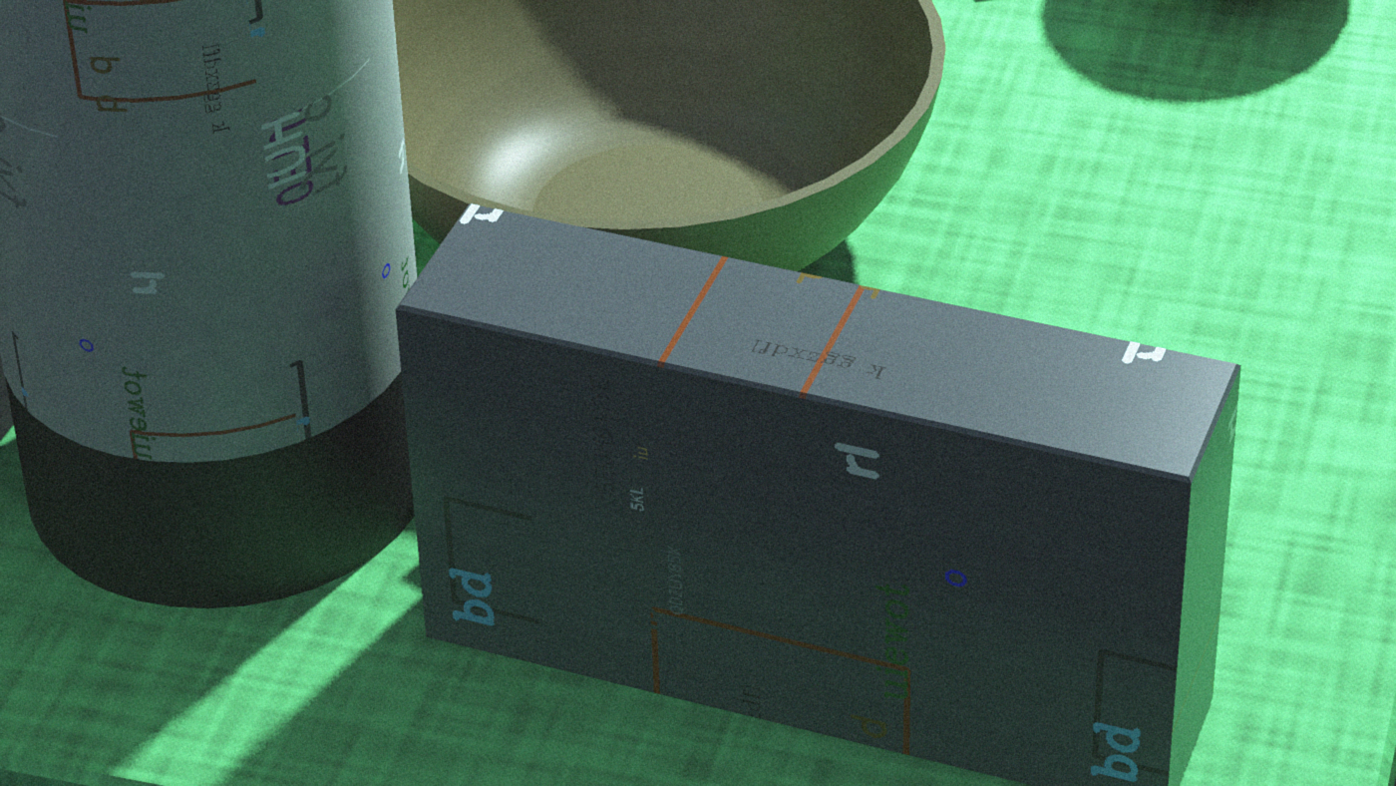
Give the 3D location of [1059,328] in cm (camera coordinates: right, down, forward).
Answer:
(6.8, -1.2, 71.6)

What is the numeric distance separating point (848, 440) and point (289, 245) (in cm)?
11.9

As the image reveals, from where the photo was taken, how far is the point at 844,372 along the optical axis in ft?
2.321

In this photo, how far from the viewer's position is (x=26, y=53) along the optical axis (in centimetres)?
70.8

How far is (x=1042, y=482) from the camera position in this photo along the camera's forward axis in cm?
69.4

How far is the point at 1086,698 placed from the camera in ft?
2.375

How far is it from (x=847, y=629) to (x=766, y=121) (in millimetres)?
204

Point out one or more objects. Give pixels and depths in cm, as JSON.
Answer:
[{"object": "bowl", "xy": [667, 115], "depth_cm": 91.5}]

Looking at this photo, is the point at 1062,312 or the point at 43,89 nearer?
the point at 43,89

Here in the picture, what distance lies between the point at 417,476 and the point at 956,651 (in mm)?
113

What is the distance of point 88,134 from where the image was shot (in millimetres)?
715

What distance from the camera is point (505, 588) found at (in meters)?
0.763

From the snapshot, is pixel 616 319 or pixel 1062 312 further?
pixel 1062 312

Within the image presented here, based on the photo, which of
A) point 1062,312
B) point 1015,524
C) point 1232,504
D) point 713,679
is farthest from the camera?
point 1062,312

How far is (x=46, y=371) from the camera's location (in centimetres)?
76.3

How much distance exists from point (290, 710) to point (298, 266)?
92mm

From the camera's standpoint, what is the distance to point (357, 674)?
774 millimetres

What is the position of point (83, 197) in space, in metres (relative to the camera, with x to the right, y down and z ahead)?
(-0.118, -0.037, 0.726)
